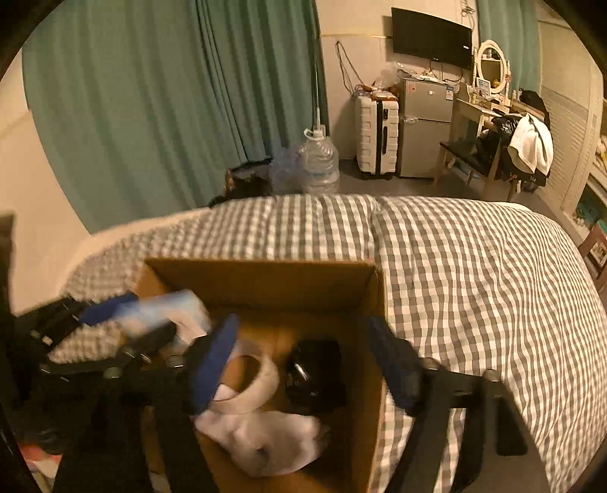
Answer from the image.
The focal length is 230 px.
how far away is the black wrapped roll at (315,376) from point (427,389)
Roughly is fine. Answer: Approx. 14 centimeters
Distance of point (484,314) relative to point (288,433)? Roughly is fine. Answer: Approx. 25 centimeters
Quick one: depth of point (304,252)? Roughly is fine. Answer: Approx. 30 centimeters
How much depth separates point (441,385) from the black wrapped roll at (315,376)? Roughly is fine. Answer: Approx. 12 centimeters
